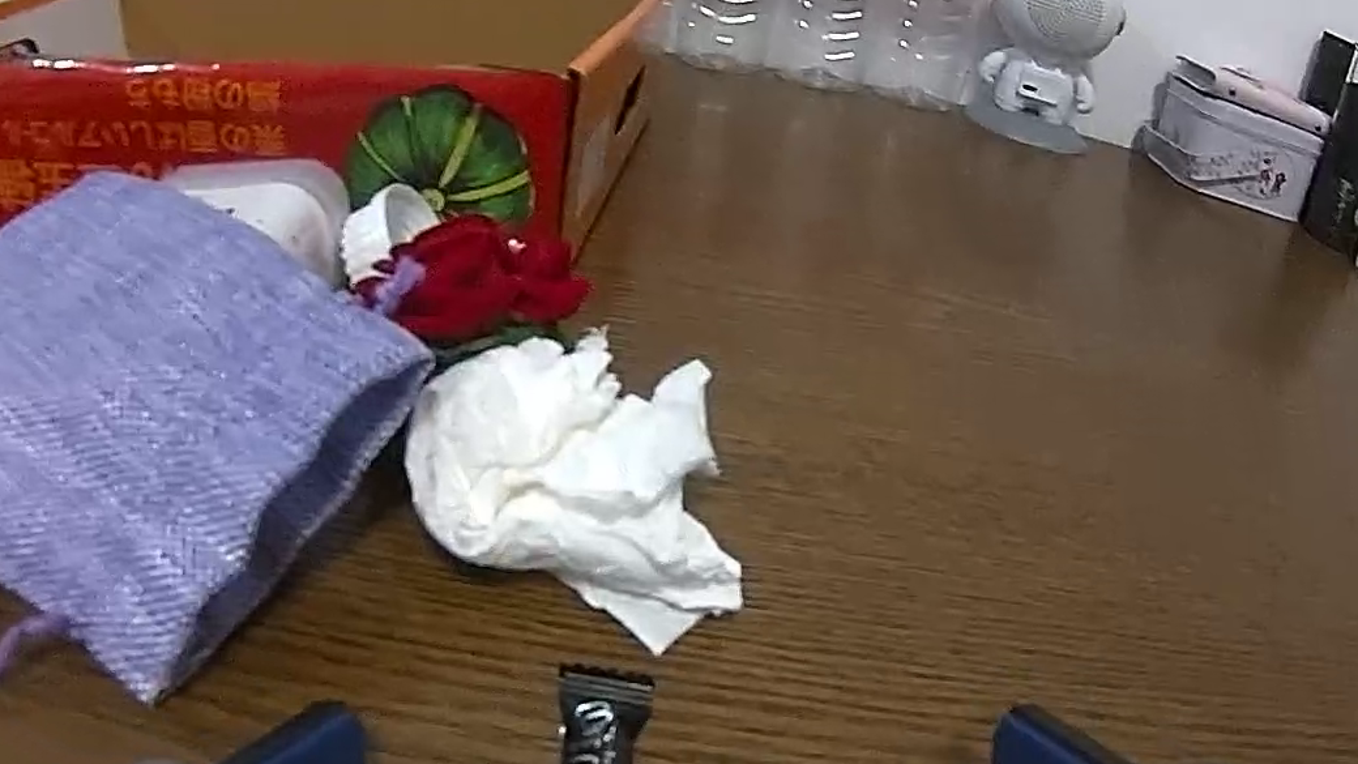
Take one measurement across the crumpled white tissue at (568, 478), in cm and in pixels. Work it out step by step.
True size: about 5.8 cm
Endpoints: (546, 338), (588, 604)
Size in pixels = sqrt((588 - 546)^2 + (604 - 338)^2) = 269 px
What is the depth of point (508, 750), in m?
0.164
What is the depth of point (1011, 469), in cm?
25.6
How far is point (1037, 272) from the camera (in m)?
0.378
